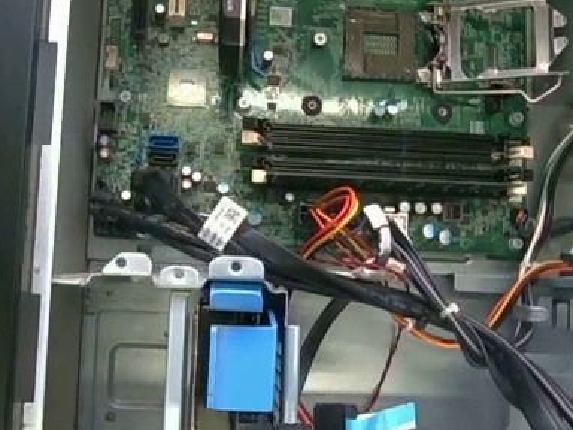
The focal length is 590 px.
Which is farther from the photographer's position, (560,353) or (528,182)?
(528,182)

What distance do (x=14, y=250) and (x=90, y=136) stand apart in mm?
162

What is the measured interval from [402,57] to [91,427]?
0.274 m

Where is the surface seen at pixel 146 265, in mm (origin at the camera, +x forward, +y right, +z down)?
(182, -44, 16)

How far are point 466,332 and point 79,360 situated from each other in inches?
8.09

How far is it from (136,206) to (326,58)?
5.39 inches

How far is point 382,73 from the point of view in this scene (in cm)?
34.5

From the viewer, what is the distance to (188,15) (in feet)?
1.102

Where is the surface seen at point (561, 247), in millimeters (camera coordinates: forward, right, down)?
(359, 160, 19)

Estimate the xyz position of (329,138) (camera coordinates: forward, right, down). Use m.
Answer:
(0.332, 0.023, -0.043)

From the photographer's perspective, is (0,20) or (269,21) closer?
(0,20)

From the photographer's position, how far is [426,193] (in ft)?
1.106

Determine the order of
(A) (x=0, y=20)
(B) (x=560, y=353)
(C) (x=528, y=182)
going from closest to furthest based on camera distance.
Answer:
(A) (x=0, y=20) → (B) (x=560, y=353) → (C) (x=528, y=182)

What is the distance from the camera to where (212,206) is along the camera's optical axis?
329mm

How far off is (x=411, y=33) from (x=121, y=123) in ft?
0.569

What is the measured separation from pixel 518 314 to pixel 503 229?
5.1 centimetres

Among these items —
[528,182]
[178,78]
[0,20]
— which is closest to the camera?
[0,20]

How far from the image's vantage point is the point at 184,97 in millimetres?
331

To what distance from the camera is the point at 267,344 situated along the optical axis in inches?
7.38

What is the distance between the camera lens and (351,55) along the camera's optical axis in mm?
344

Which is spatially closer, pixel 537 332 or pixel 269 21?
pixel 537 332

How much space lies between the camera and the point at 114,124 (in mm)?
316

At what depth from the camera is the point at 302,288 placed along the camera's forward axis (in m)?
0.274
